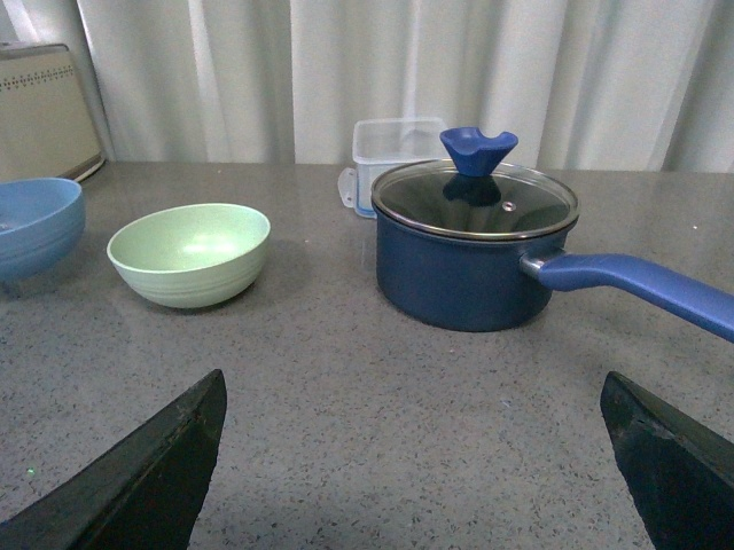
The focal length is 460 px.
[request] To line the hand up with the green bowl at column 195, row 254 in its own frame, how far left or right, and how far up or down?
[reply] 0.177m left; 0.131m down
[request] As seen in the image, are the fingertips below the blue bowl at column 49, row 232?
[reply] yes
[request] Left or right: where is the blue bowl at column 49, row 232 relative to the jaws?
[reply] left
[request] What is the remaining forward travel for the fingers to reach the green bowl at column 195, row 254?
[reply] 0.321m
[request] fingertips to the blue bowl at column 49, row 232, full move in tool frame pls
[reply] 0.269m left; 0.081m down; 0.264m forward
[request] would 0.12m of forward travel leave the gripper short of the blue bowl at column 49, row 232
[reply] yes
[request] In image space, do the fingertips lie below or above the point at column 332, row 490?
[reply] above
